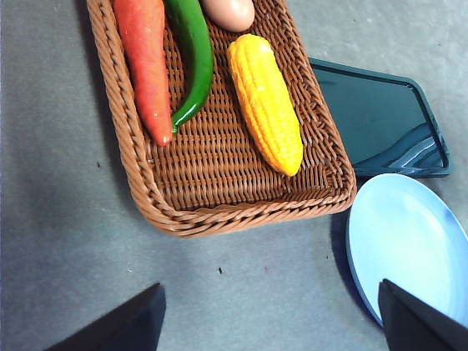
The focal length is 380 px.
I'm wondering whether the corn @ (264, 102) is less wide than 0.1 meters.
(A) No
(B) Yes
(B)

In terms of depth, which comes first from the camera: the egg @ (228, 12) or the carrot @ (143, 62)?
(A) the carrot
(B) the egg
(A)

If you measured the corn @ (264, 102) with a tape, what would you get along its longest side?
(A) 0.068 meters
(B) 0.138 meters
(C) 0.278 meters
(D) 0.034 meters
(B)

If you stretched a string from the egg @ (228, 12) straight to the carrot @ (143, 62), how long would it be?
(A) 0.280 meters
(B) 0.128 meters
(C) 0.610 meters
(B)

Using depth, how far is the green pepper @ (193, 59) from the brown wicker basket @ (251, 205)?
(A) 0.088 meters
(B) 0.150 meters
(C) 0.030 meters
(D) 0.051 meters
(B)

Camera distance of the corn @ (264, 102)?
(A) 1.492 meters
(B) 0.713 meters
(C) 0.341 meters
(C)

